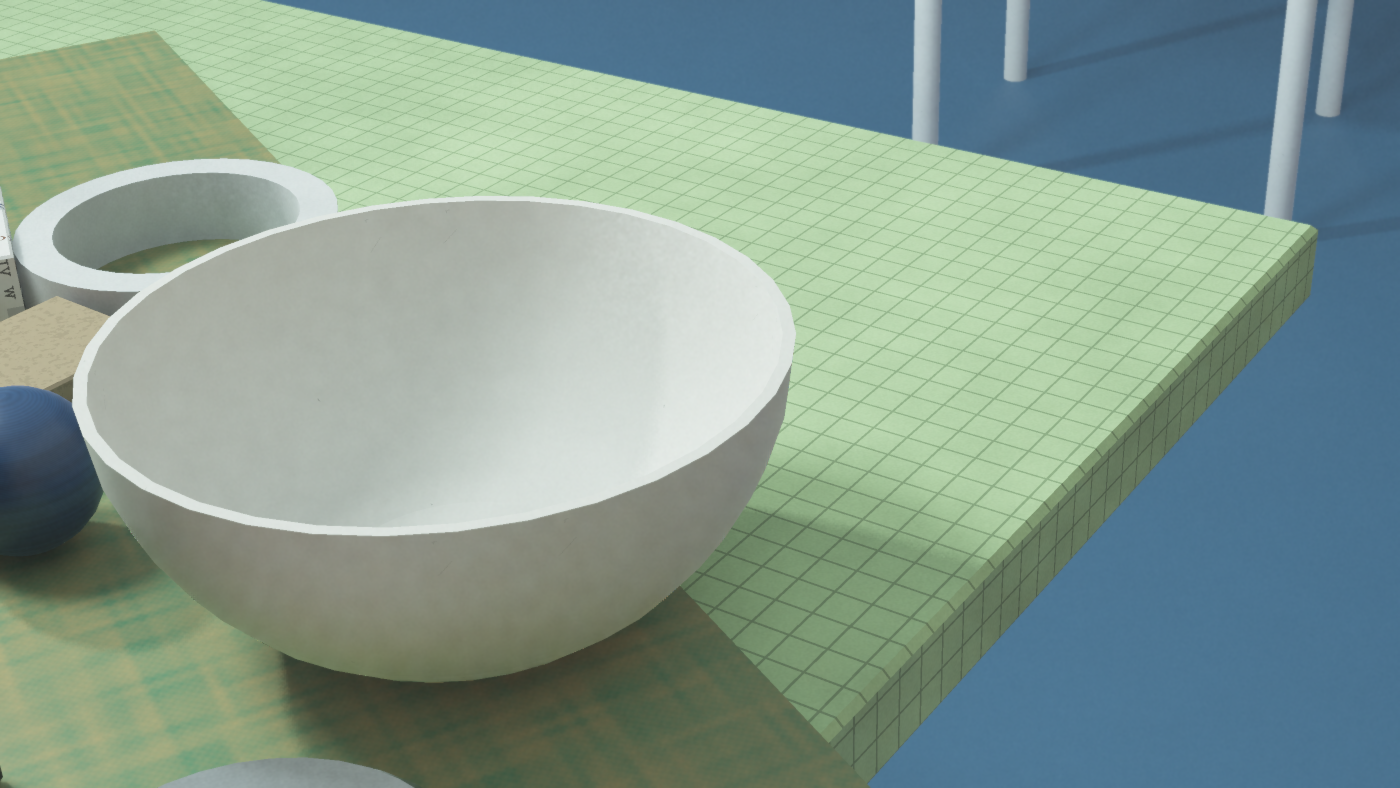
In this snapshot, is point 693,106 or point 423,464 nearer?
point 423,464

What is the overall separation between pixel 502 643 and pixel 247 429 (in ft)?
0.410

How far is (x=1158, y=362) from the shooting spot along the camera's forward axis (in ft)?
1.957

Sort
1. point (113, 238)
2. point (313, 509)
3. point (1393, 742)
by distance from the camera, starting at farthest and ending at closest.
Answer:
point (1393, 742) > point (113, 238) > point (313, 509)

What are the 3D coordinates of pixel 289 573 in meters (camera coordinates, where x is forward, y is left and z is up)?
(0.410, 0.082, -0.036)

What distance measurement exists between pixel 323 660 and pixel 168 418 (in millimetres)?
93

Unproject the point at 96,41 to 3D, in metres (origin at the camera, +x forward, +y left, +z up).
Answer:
(0.867, 0.254, 0.148)

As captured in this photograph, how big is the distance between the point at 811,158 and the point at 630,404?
229 millimetres

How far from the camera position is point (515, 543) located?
0.406 m

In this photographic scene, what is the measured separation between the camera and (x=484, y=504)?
529 millimetres

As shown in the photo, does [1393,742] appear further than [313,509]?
Yes

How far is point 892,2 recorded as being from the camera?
2.845 metres

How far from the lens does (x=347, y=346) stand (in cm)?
54.0

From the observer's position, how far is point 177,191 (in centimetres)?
67.8

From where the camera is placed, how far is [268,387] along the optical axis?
20.76 inches

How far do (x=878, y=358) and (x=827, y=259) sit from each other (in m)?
0.069

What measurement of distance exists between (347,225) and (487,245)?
0.037 metres

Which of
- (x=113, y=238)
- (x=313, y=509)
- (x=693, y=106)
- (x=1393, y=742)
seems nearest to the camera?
(x=313, y=509)

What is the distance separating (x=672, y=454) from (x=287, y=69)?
38.5 centimetres

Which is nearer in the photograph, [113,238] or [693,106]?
[113,238]

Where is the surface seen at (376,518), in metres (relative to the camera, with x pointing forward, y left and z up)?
(0.524, 0.082, -0.032)

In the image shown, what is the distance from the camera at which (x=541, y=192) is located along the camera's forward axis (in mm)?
718

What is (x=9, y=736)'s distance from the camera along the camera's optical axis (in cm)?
45.9
